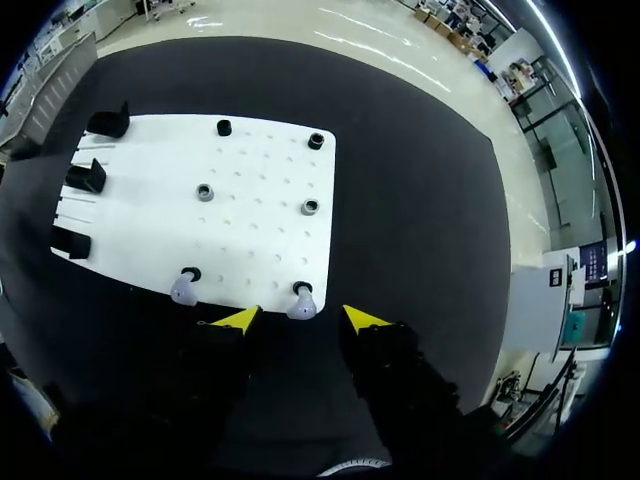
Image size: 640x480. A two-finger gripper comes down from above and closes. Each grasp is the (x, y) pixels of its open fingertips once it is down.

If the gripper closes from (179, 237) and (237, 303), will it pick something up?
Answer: No

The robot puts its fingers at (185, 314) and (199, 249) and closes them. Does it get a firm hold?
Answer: Yes

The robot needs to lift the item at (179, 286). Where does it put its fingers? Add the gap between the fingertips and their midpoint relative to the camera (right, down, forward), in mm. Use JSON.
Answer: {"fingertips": [[170, 286], [214, 280]], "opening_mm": 35, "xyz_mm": [-80, 34, 128]}

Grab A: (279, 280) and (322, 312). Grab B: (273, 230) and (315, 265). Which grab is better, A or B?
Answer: A

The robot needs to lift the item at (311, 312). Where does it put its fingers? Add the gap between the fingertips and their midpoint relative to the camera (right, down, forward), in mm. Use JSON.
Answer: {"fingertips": [[276, 285], [321, 310]], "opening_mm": 37, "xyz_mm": [-6, 45, 143]}

